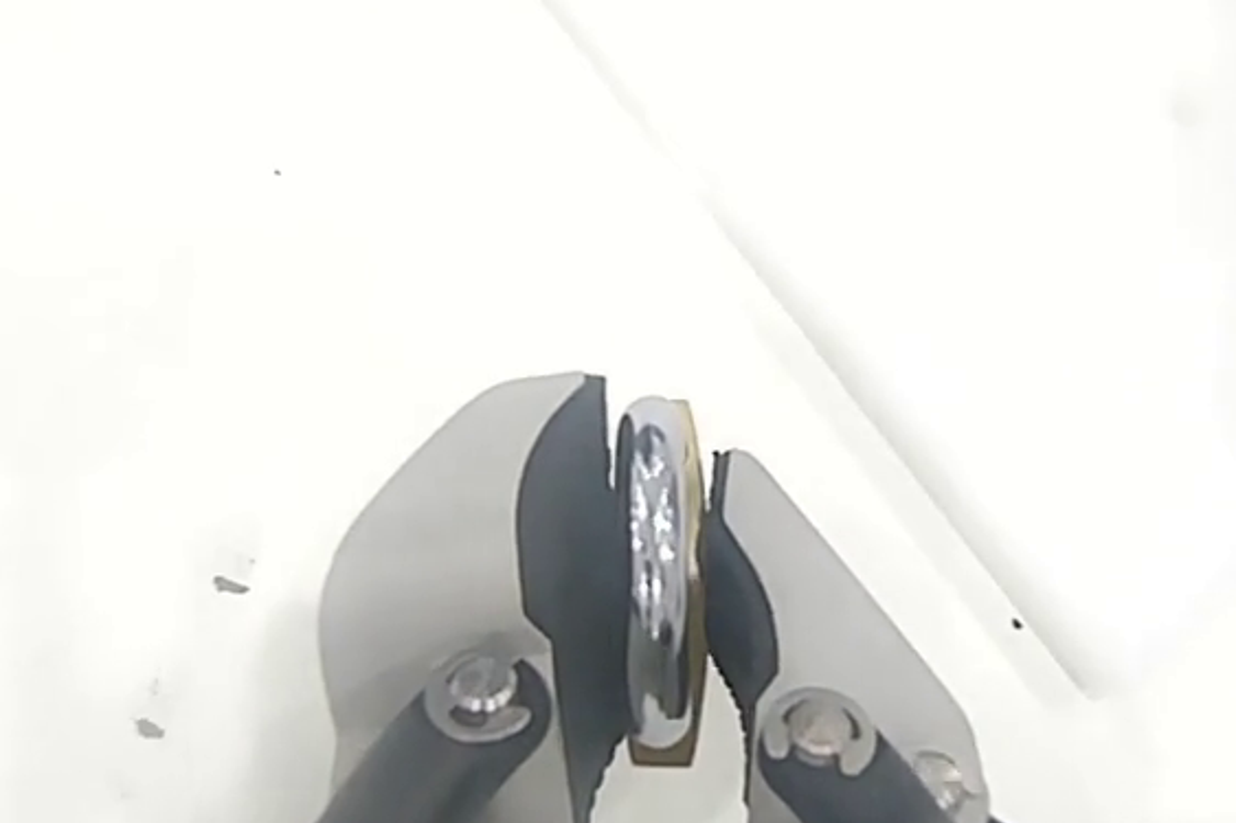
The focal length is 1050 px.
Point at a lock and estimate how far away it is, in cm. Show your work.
Location: (657, 609)
Edges: (661, 398), (661, 767)
Size in pixels = 767 − 398 = 369 px
Actual size ≈ 4.0 cm
Distance = focal length × actual size ÷ size in pixels = 1050 × 4.0 ÷ 369 = 11.4 cm
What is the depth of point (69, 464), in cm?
16.0
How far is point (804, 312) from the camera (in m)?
0.186
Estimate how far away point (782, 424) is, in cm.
18.2
